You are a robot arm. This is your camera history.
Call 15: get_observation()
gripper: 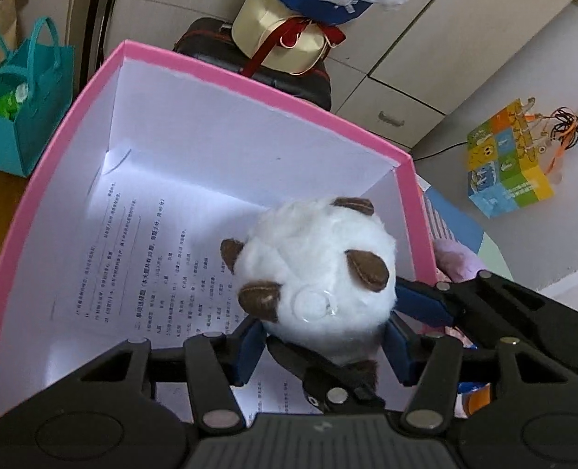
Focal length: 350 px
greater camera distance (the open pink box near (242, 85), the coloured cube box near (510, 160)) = coloured cube box
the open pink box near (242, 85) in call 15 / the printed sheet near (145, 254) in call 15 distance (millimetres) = 127
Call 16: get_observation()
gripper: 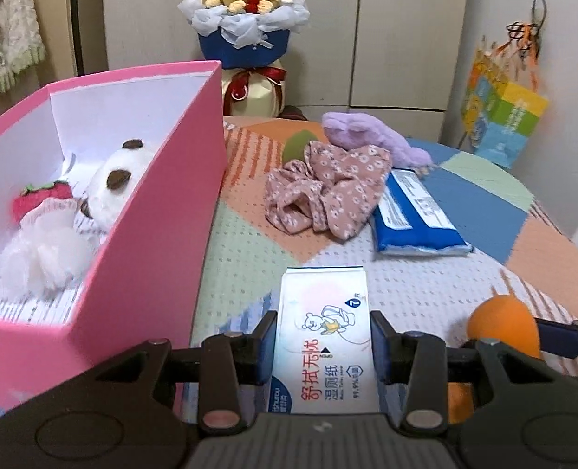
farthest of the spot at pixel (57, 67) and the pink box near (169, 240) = spot at pixel (57, 67)
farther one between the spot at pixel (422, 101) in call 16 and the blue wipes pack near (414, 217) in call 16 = spot at pixel (422, 101) in call 16
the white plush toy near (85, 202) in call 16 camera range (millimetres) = 232
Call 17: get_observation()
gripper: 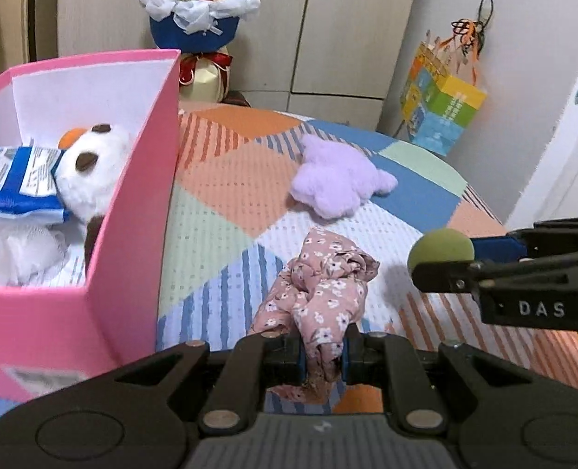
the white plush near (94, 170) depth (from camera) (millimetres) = 219
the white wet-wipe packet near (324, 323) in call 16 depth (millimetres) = 140
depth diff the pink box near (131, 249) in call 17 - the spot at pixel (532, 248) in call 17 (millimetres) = -44
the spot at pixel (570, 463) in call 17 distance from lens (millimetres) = 34
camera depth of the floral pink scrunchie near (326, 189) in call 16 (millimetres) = 278
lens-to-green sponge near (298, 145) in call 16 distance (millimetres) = 329
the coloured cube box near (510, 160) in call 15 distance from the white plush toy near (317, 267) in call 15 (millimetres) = 754
